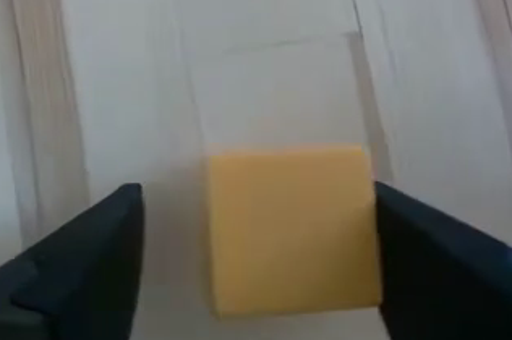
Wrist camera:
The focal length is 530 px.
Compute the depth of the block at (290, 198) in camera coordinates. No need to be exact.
4 in
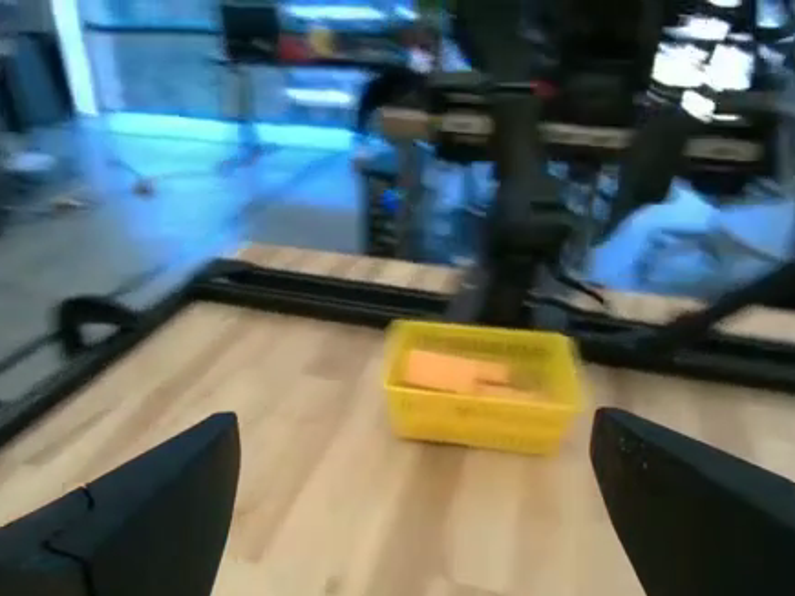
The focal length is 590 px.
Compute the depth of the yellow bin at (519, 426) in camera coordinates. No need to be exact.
18 in
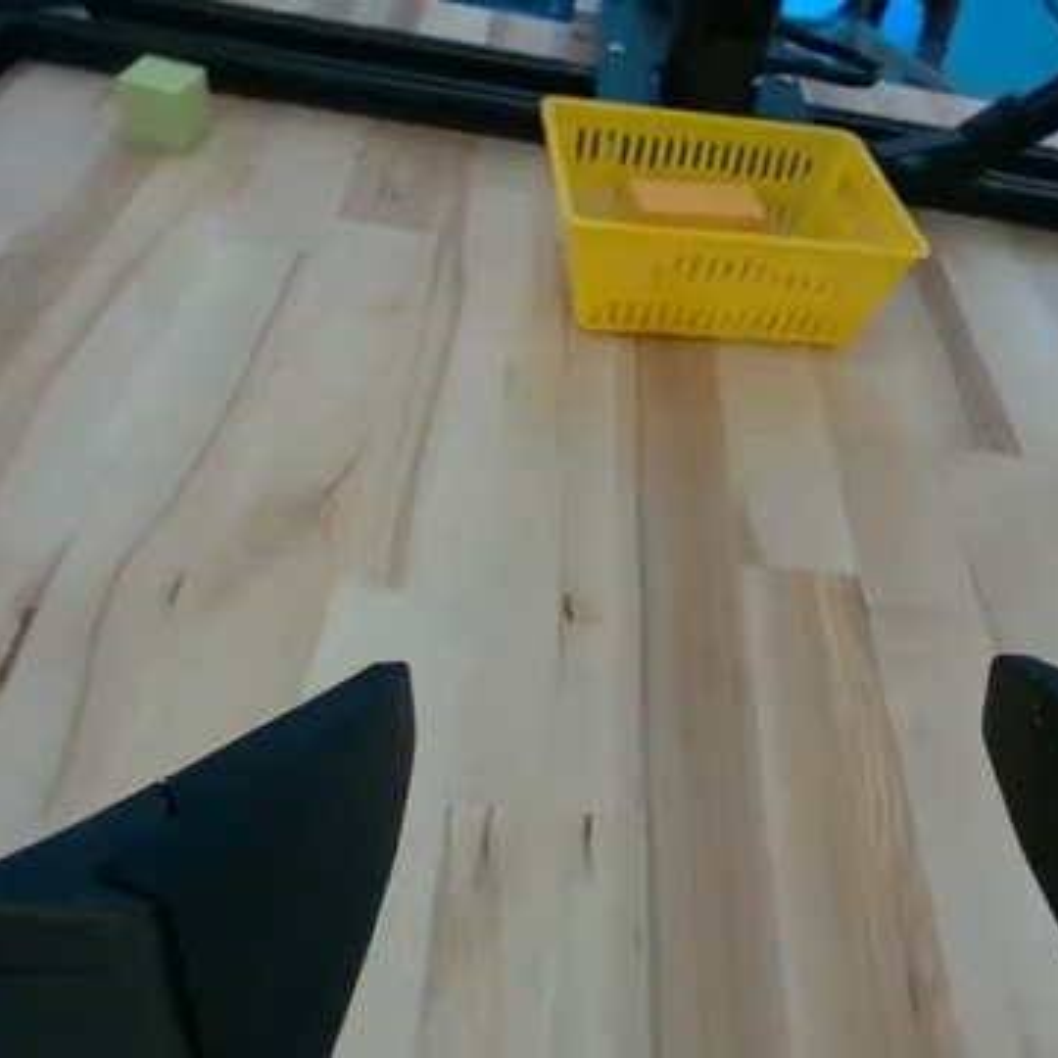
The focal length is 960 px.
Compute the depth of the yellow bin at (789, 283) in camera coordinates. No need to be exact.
16 in
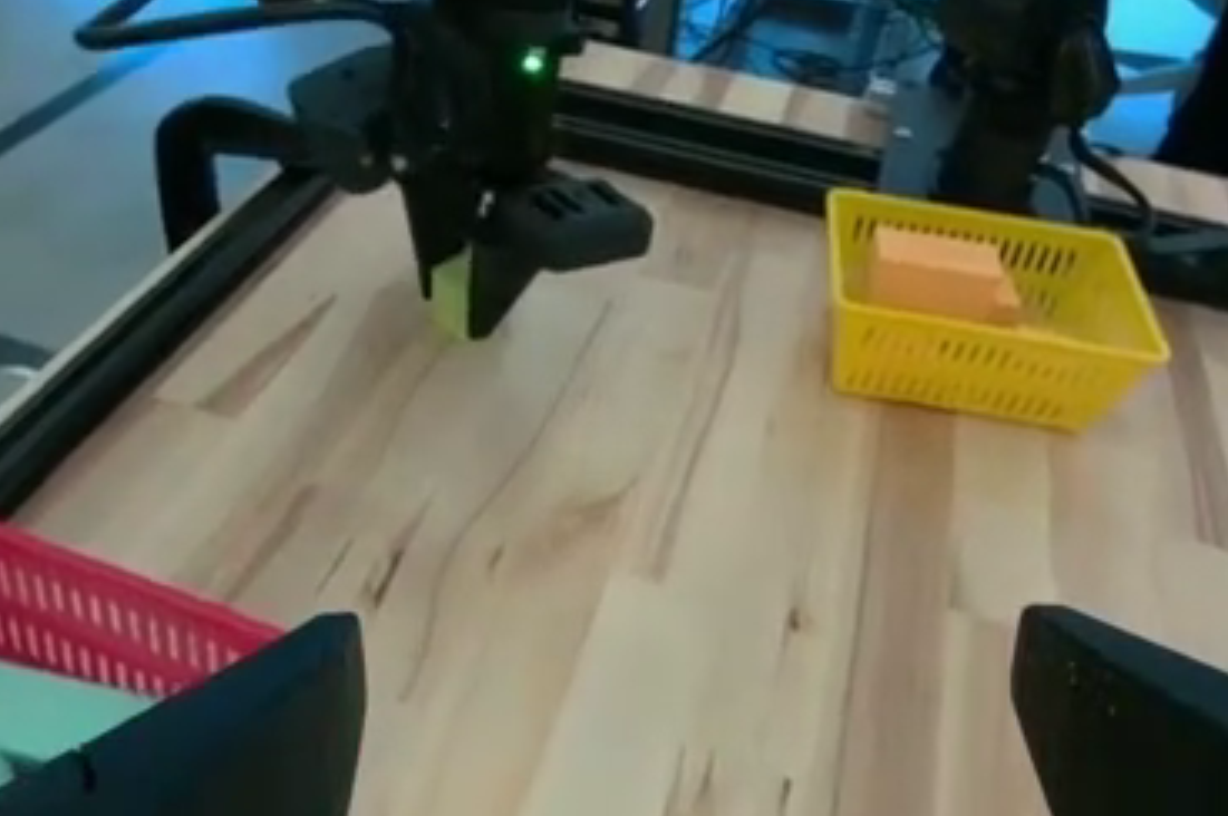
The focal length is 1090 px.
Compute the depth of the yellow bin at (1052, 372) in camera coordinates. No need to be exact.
20 in
